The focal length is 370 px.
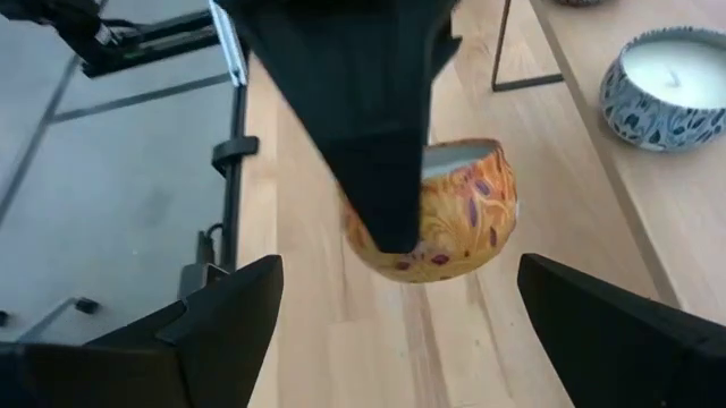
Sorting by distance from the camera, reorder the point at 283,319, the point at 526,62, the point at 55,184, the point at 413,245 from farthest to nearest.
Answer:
the point at 55,184 > the point at 526,62 > the point at 283,319 > the point at 413,245

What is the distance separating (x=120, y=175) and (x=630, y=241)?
194.2cm

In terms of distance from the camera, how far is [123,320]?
1.304 meters

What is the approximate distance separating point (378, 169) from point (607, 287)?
6.0 centimetres

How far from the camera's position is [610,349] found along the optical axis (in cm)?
7.1

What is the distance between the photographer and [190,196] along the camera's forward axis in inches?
60.47

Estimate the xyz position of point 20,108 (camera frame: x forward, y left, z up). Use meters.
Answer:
(2.133, 2.015, 0.576)

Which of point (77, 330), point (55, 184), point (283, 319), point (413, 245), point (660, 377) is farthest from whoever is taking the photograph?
point (55, 184)

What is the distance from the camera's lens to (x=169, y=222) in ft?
4.883

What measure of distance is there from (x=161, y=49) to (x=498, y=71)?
51.5cm

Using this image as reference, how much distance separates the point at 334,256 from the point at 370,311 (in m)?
0.066

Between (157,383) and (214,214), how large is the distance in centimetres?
151.7

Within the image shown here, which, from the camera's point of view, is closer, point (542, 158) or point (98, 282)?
point (542, 158)

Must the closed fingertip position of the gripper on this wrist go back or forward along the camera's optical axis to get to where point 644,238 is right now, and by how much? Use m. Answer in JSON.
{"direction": "forward", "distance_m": 0.066}

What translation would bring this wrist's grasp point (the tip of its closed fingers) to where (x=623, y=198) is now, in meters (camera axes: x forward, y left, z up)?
(0.081, -0.124, 0.022)

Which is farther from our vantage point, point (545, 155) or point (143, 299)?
point (143, 299)

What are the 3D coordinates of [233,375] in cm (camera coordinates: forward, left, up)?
(7.6, 2.8, -3.5)

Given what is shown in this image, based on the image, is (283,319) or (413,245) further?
(283,319)

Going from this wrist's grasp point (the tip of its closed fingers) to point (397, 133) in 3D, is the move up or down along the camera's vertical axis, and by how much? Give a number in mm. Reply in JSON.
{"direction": "up", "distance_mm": 37}

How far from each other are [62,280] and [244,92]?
146.3cm

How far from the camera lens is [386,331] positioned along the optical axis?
1.041ft

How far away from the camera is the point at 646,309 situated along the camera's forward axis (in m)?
0.069

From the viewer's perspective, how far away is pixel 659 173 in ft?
0.611

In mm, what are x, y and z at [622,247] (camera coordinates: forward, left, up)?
(313, -221, -35)

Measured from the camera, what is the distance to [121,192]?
1.631m

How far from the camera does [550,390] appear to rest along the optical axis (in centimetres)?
27.2

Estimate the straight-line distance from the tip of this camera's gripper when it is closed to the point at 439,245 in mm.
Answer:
14
